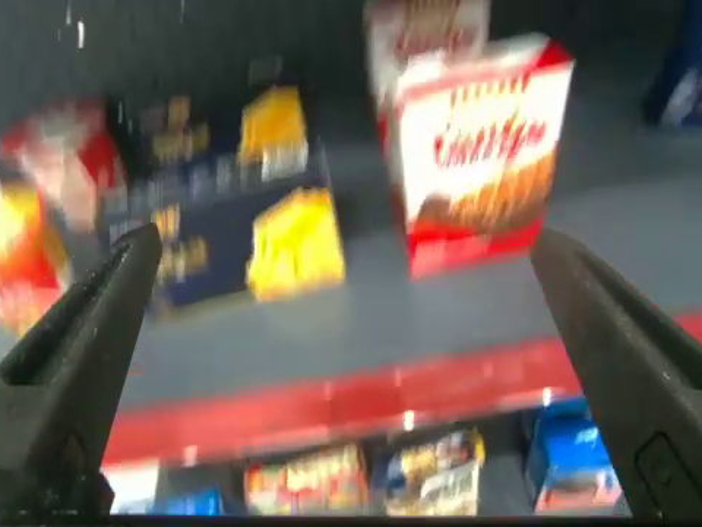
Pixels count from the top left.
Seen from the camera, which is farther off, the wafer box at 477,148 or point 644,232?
Point 644,232.
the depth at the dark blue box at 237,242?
33.3 cm.
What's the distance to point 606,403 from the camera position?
9.7 cm.
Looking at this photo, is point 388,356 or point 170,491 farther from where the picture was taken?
Point 170,491.
